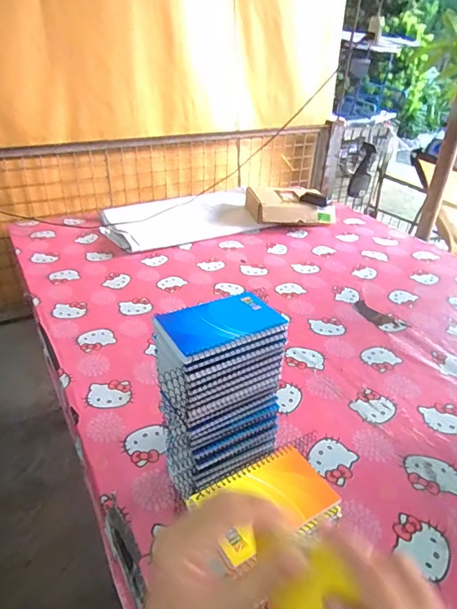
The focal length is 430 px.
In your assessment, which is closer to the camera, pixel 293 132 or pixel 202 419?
pixel 202 419

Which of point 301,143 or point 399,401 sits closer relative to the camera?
point 399,401

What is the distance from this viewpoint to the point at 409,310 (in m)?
1.080

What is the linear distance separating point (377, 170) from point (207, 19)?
1.103m

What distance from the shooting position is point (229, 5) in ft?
5.465

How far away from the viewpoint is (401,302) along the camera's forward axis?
3.660ft

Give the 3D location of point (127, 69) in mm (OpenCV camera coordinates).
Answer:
(-347, -798, 1502)

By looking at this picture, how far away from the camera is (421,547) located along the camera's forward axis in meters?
0.560

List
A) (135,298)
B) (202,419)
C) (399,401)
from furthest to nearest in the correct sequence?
(135,298) → (399,401) → (202,419)

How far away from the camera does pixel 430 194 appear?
1699 millimetres

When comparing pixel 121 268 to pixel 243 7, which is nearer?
pixel 121 268

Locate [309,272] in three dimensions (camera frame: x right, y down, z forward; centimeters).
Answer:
(23.3, -9.1, 125.3)

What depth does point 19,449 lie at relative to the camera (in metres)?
1.703

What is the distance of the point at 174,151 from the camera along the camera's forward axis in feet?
5.450

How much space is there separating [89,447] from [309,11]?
198.4 cm

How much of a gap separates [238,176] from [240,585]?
1770 millimetres

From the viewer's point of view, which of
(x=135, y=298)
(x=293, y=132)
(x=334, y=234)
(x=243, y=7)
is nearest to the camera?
(x=135, y=298)

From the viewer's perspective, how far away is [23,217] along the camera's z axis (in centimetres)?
150.3

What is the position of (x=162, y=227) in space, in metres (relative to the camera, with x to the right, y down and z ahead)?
(-0.217, -0.251, 1.420)

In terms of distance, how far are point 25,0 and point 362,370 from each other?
4.574 ft

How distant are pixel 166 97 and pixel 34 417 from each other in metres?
1.402

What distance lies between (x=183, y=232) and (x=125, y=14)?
0.736 metres

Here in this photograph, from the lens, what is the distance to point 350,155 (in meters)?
2.149
